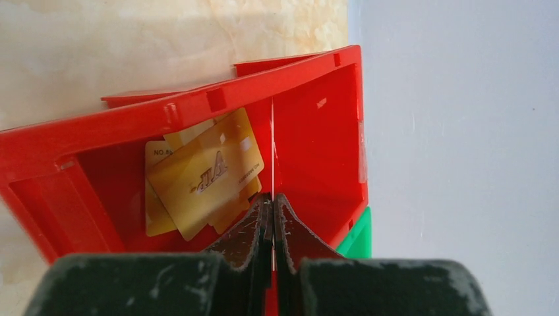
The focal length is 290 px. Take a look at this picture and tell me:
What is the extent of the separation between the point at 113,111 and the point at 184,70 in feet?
0.322

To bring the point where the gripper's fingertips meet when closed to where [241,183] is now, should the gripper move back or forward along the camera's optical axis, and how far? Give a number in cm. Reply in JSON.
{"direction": "forward", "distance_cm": 6.4}

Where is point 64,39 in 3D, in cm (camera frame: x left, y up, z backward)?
(9.4, 5.3, -12.3)

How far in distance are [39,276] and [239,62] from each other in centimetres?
16.6

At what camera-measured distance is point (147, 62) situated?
15.3cm

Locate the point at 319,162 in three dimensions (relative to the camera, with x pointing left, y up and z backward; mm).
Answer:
(-30, -2, -219)

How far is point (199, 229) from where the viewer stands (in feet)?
0.605

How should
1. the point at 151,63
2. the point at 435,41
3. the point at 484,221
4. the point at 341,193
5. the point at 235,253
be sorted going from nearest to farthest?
the point at 235,253 → the point at 151,63 → the point at 341,193 → the point at 435,41 → the point at 484,221

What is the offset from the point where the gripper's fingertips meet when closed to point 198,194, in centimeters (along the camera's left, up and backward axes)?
(4.8, -0.1, -3.2)

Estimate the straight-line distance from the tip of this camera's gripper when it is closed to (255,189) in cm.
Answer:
8.1

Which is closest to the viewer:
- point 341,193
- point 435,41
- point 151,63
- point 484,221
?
point 151,63

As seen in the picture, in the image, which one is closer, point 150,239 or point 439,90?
point 150,239

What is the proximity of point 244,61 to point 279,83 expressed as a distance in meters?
0.102

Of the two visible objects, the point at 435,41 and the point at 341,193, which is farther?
the point at 435,41

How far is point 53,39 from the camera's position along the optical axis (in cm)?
12.0

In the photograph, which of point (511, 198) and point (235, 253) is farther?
point (511, 198)

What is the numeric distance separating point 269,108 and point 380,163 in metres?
0.225

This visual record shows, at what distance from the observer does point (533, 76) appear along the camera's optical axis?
0.266 m

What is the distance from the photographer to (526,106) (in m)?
0.277

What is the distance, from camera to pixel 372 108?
14.67 inches

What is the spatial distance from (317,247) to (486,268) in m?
0.389

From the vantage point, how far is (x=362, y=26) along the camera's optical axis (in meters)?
0.343

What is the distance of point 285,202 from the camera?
0.125 meters

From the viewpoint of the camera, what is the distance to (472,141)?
0.315m

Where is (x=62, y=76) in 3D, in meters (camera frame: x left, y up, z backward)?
(0.095, 0.037, -0.124)

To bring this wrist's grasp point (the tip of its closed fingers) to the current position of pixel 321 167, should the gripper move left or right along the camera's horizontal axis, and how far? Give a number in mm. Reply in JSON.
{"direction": "right", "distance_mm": 36}

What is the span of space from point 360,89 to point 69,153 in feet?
0.520
